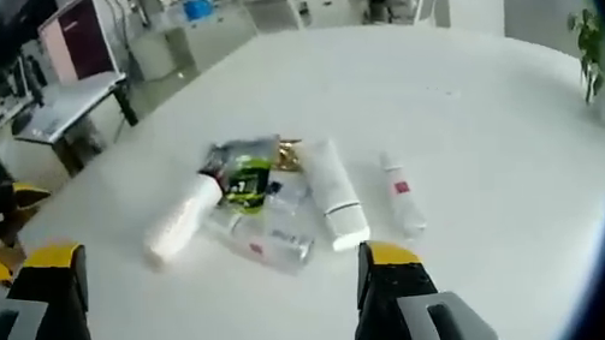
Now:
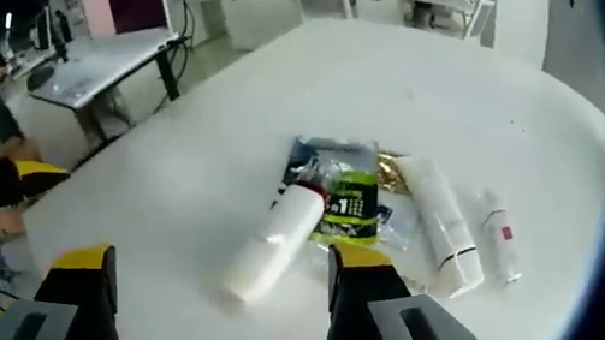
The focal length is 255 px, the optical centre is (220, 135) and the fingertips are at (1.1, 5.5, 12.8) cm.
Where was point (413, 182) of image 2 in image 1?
[303, 159]
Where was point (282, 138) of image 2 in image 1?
[203, 146]
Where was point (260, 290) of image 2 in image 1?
[175, 251]
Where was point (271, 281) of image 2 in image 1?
[182, 244]
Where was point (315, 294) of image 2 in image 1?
[219, 252]
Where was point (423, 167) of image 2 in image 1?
[318, 147]
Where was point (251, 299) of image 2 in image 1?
[169, 258]
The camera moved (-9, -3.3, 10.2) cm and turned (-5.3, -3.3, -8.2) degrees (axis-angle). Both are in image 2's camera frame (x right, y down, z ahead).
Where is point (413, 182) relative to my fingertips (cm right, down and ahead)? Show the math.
Same point in image 1: (303, 159)
Lens distortion: too large to triangulate
Depth by eye: about 22.6 cm
Right of the camera: about 21.9 cm
Down from the camera: about 5.3 cm
Offset = (right, down, depth) - fingertips = (21.9, 5.3, 22.6) - (1.1, 5.5, 12.8) = (20.8, -0.2, 9.8) cm
Between the fingers? no
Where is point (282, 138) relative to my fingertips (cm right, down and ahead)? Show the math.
Same point in image 1: (203, 146)
Lens distortion: small
Corrected for the turn = (203, 146) rotated by (5.3, 3.3, 8.2) degrees = (218, 121)
Disparity in x = 218 - 282 = -64 px
Pixels from centre = 218 - 220 = -2 px
Depth = (focal length * move right - pixels from centre * move ahead) / disparity = (255 * (-9) - (-2) * 10.2) / (-64) = (-2295 - (-20.4)) / (-64) = -2274.6 / (-64) = 35.5 cm
Right of the camera = (x - centre x) * depth / focal length = (282 - 220) * 35.5 / 255 = 8.6 cm
Down from the camera = (y - centre y) * depth / focal length = (138 - 135) * 35.5 / 255 = 0.4 cm
Offset = (right, down, depth) - fingertips = (8.6, 0.4, 35.5) - (1.1, 5.5, 12.8) = (7.5, -5.1, 22.7) cm
Between the fingers? no
